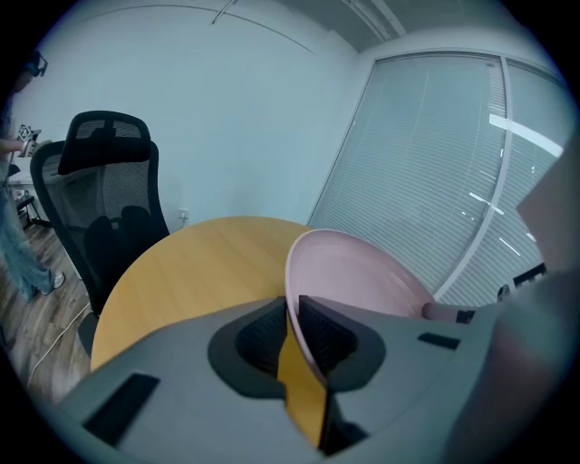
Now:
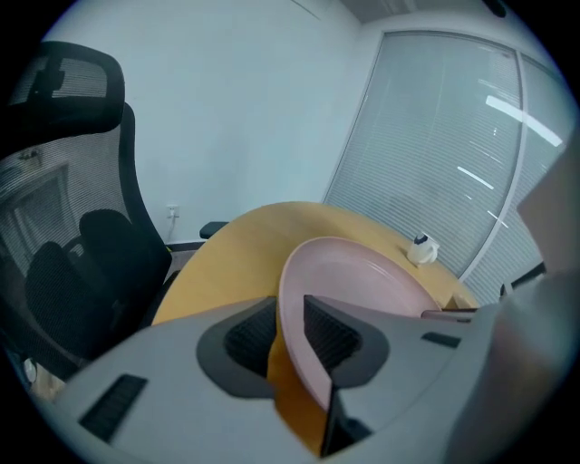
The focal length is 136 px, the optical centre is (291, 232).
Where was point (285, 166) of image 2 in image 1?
[275, 186]
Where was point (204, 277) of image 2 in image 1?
[173, 239]
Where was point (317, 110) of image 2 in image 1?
[305, 139]
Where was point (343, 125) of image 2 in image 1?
[329, 152]
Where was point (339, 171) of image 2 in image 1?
[324, 193]
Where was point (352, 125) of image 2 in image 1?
[339, 152]
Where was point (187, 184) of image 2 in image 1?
[196, 194]
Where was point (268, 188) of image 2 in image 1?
[260, 204]
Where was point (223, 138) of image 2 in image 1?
[226, 162]
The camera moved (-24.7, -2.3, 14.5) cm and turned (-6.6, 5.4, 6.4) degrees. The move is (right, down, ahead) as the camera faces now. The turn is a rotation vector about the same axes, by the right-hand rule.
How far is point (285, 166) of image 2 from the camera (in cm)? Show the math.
Match in image 1: (275, 186)
Lens distortion: small
Without the rotation = (275, 186) rotated by (6.6, -5.4, -6.4) degrees = (254, 170)
Parallax in x = 254 - 285 = -31 px
Pixels from centre = 254 - 291 = -37 px
Depth = (focal length * move right - pixels from centre * move ahead) / parallax = (136 * (-24.7) - (-37) * 14.5) / (-31) = (-3359.2 - (-536.5)) / (-31) = -2822.7 / (-31) = 91.1 cm
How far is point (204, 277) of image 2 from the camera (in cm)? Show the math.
Match in image 1: (173, 239)
Lens distortion: too large to triangulate
Estimated depth ≈ 12.0 cm
